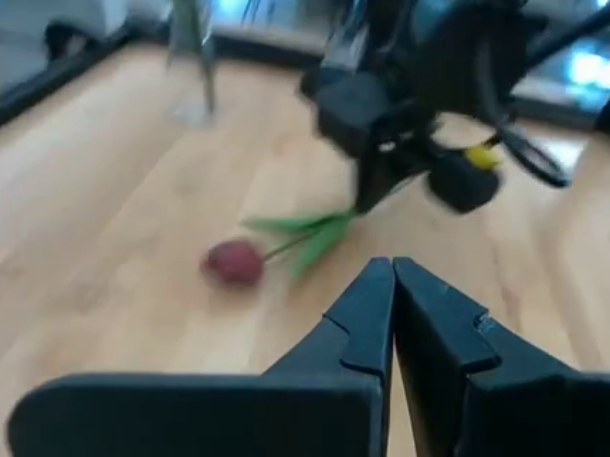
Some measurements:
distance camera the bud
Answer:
0.345 metres
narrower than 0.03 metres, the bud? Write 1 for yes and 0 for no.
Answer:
0
